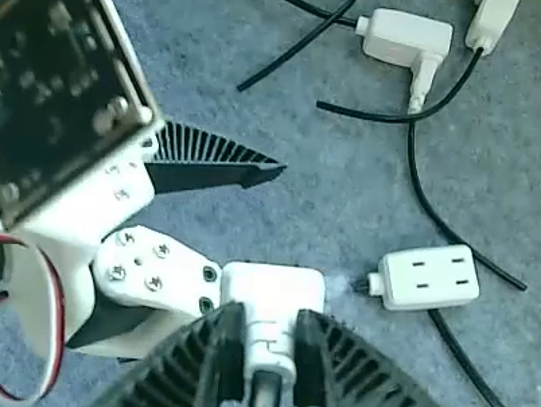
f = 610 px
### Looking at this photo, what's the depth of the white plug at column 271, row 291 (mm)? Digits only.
135

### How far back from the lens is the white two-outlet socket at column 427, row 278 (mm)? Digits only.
309

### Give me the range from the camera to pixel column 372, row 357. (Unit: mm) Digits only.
109

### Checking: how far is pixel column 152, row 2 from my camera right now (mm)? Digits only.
370

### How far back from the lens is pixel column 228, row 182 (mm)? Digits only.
239

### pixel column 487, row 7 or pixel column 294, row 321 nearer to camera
pixel column 294, row 321

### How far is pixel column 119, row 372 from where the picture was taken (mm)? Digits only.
299

